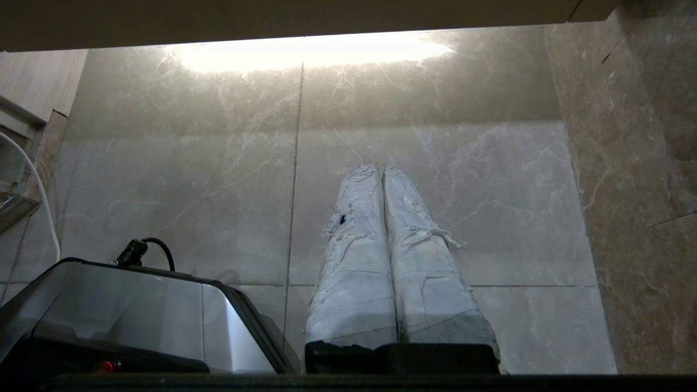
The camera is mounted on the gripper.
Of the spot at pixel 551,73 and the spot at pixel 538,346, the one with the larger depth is the spot at pixel 551,73.
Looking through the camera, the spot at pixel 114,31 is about 59 centimetres away.
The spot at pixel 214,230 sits 68 centimetres from the camera.
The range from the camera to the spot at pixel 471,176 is 69 centimetres.
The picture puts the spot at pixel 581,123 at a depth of 66 centimetres.
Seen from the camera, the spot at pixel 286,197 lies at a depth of 68 centimetres.
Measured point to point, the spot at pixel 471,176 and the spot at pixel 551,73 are 32 centimetres apart.
